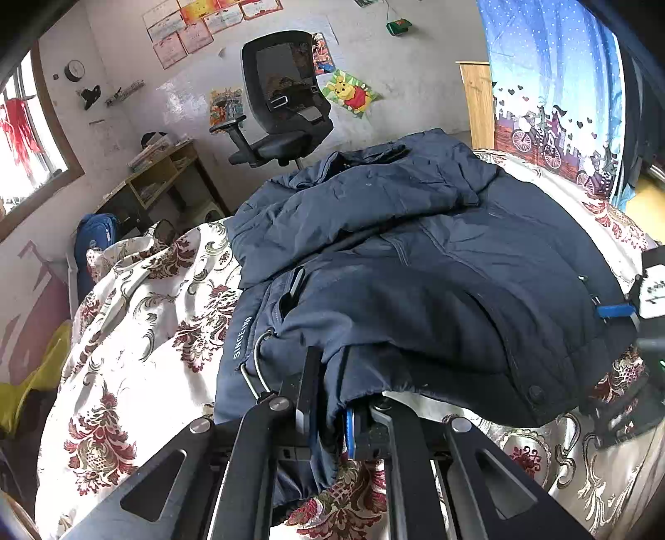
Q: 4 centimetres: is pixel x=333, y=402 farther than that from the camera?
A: Yes.
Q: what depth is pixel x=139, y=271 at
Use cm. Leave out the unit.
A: 44.5
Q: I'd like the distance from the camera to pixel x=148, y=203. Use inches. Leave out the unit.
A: 30.8
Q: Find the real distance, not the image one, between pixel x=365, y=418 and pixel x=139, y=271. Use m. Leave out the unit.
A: 0.564
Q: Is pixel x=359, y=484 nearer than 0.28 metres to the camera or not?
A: Yes.
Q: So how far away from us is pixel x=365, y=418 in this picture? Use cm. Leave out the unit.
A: 7.8
